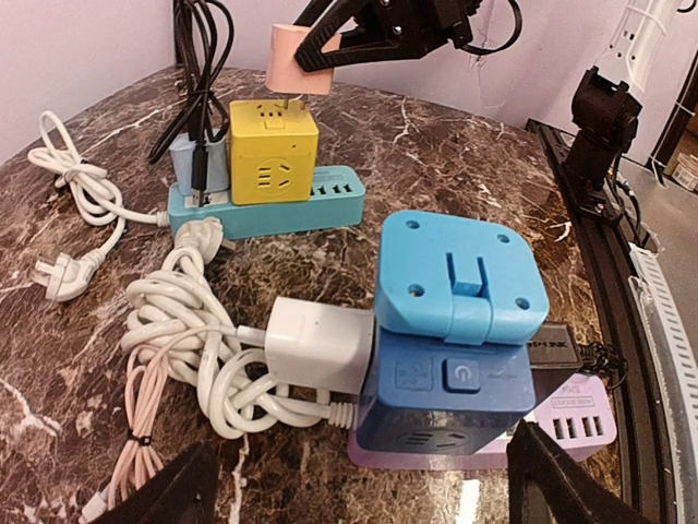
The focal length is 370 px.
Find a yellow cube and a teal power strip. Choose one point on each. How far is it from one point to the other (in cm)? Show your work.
Yellow cube: at (275, 133), depth: about 23.4 cm
Teal power strip: at (335, 204), depth: about 29.4 cm
Offset in the image plane: about 5.5 cm
Depth offset = 29.4 - 23.4 = 6.0 cm
Straight-line distance = sqrt(offset in the image plane^2 + depth offset^2) = sqrt(5.5^2 + 6.0^2) = 8.1 cm
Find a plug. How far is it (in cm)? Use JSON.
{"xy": [67, 278], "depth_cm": 21.1}
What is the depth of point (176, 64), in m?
0.634
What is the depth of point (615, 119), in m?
0.336
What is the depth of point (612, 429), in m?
0.164
